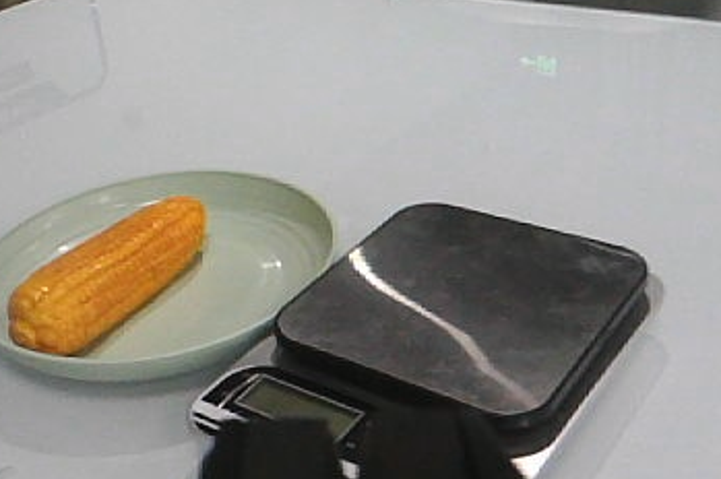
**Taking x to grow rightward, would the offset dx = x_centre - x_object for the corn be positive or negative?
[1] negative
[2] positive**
[2] positive

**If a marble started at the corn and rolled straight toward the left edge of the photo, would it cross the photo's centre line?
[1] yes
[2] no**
[2] no

